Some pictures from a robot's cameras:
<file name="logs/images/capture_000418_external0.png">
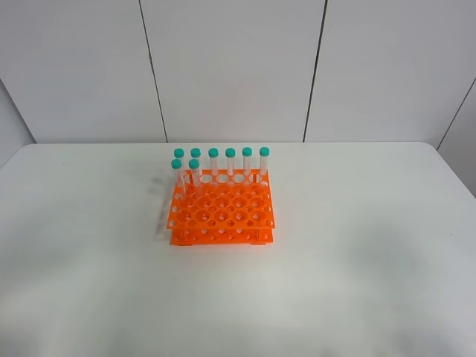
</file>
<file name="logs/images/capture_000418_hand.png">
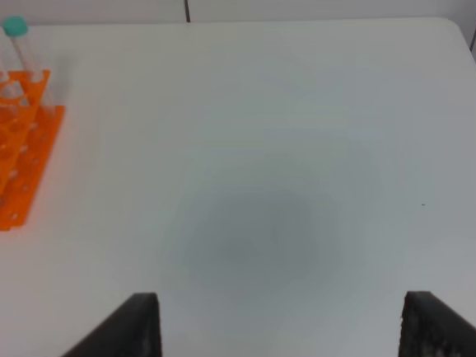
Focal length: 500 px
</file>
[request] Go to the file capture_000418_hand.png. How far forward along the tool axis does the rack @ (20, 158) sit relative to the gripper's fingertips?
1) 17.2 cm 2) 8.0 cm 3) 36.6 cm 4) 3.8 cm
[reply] 3
